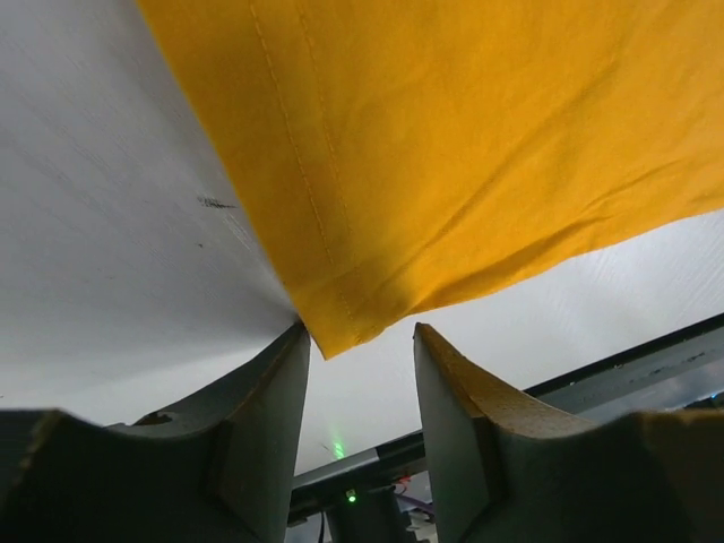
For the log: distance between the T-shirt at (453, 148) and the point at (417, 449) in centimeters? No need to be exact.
approximately 30 cm
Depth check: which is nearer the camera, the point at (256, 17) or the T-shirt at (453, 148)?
the point at (256, 17)
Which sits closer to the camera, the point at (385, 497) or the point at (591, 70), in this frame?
the point at (591, 70)
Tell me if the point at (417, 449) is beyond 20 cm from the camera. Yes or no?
yes
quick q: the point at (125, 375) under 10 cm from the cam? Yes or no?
no
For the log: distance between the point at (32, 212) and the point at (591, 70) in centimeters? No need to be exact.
approximately 11 cm
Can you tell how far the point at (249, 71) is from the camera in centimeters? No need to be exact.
approximately 7 cm
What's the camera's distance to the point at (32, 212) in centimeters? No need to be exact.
approximately 9 cm
